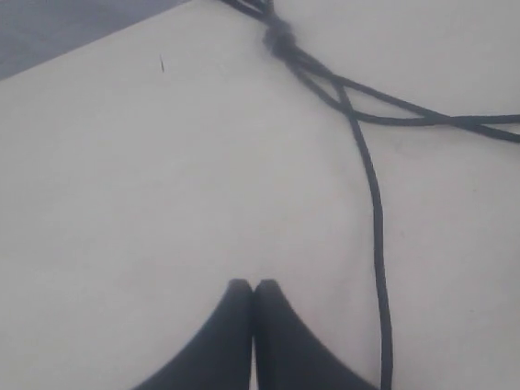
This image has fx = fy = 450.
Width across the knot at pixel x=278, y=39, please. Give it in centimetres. Around 3.4 cm
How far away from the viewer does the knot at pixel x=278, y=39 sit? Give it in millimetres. Around 433 mm
